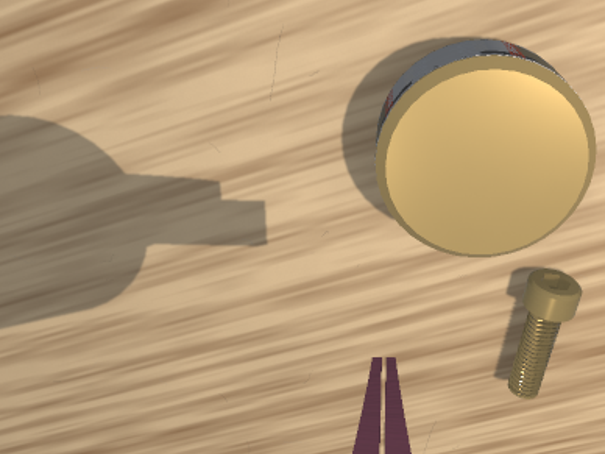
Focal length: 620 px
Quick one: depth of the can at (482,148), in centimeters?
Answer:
About 22.5 centimeters from the camera.
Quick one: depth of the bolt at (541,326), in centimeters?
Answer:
About 28.0 centimeters from the camera.
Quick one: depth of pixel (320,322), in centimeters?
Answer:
About 31.8 centimeters from the camera.
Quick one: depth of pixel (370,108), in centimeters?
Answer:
About 25.9 centimeters from the camera.
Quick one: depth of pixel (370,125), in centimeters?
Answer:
About 26.3 centimeters from the camera.
